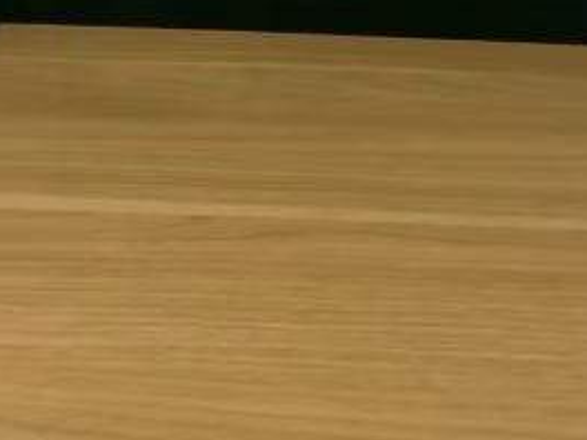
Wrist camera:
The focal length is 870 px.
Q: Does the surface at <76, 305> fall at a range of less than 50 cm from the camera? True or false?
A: true
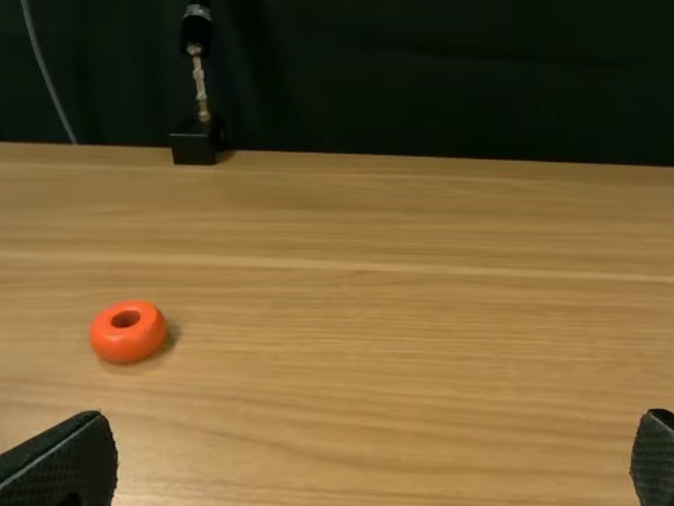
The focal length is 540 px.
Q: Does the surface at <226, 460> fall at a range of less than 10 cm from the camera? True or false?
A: false
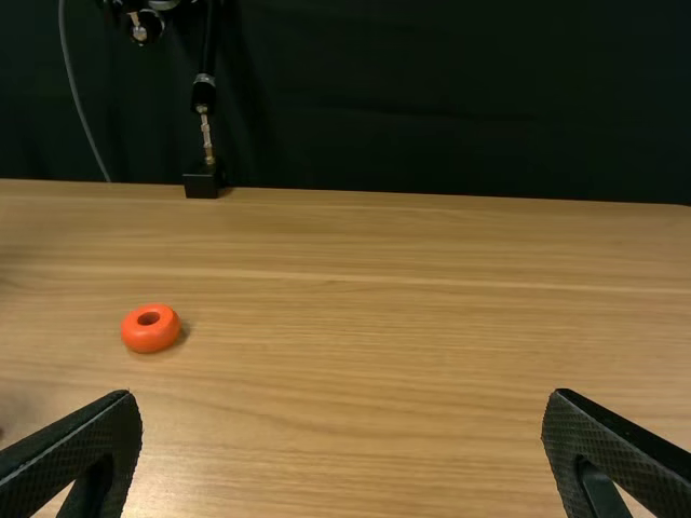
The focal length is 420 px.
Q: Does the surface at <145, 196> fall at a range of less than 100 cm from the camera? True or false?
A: true
